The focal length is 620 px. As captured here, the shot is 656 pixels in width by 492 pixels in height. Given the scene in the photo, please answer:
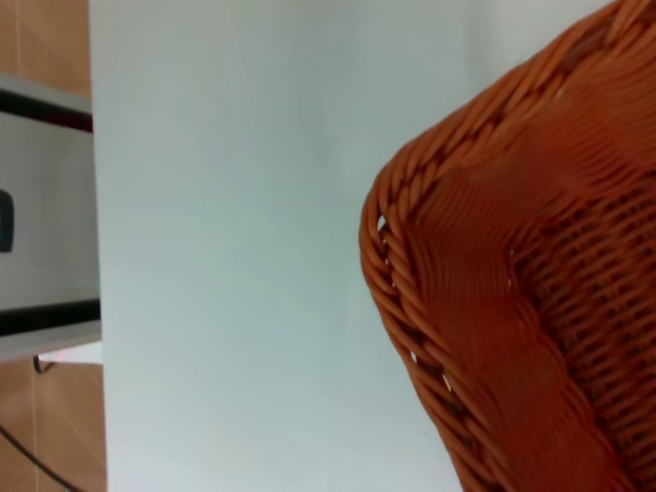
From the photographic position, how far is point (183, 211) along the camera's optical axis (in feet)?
1.029

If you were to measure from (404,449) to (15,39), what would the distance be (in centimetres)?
140.0

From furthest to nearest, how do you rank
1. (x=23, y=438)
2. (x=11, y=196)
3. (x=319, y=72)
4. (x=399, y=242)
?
(x=23, y=438)
(x=11, y=196)
(x=319, y=72)
(x=399, y=242)

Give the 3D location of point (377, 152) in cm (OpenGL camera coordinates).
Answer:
(1.9, 4.3, -28.1)

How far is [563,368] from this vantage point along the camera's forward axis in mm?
242

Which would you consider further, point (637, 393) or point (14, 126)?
point (14, 126)

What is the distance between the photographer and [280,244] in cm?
29.7

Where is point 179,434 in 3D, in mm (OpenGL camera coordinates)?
(-78, -94, -315)

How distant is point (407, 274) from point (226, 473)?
0.178m

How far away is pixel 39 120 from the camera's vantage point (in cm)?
43.6

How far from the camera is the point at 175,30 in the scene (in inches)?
12.40

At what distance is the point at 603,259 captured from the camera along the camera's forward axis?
24.3 cm

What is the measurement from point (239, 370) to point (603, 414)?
0.163 m

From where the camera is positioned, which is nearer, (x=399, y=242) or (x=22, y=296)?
(x=399, y=242)

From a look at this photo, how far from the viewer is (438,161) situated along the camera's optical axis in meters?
0.185

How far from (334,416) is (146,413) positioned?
0.338ft

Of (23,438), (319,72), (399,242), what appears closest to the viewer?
(399,242)

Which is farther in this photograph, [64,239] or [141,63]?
[64,239]

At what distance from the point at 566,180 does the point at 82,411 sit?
1.346m

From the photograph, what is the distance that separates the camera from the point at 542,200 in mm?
235

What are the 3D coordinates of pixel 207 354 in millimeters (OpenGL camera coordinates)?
(-63, -53, -310)

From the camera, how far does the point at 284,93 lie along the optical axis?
0.970 feet

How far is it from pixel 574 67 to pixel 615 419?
0.142 m
